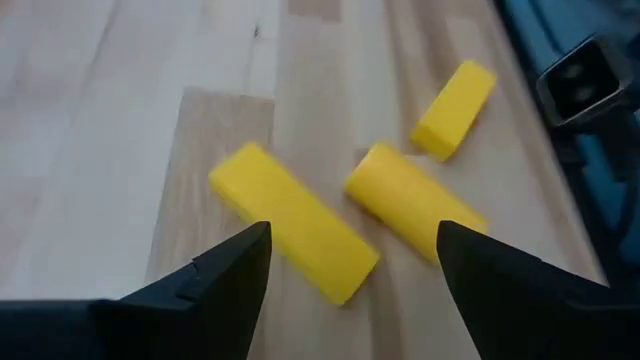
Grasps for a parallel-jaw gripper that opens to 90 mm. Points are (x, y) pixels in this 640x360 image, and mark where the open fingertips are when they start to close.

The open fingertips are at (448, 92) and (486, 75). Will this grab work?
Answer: No

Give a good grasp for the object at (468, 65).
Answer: [[420, 88], [482, 133]]

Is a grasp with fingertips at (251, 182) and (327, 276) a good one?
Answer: No

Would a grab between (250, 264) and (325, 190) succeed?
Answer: Yes

